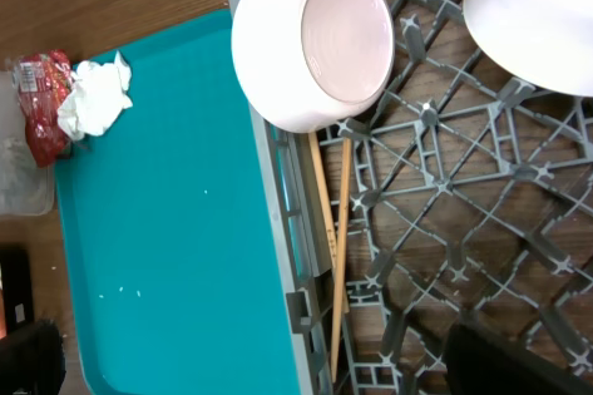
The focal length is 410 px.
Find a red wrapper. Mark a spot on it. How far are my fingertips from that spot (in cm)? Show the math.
Where the fingertips would meet: at (253, 342), depth ≈ 9.5 cm
Red wrapper: at (41, 69), depth ≈ 47.0 cm
Ahead = object depth - fingertip depth = 47.0 - 9.5 = 37.5 cm
Right of the fingertips ≈ -24.7 cm
Down from the fingertips ≈ -17.8 cm
Straight-line distance = √(ahead² + right² + down²) = √(37.5² + (-24.7)² + (-17.8)²) = 48.3 cm
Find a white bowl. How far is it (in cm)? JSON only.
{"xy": [312, 43], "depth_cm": 24.2}
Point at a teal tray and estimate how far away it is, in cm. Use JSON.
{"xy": [184, 336], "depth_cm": 44.4}
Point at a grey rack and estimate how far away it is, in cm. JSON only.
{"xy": [504, 167], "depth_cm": 30.0}
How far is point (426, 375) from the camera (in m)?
0.324
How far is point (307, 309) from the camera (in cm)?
29.3
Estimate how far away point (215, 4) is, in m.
0.412
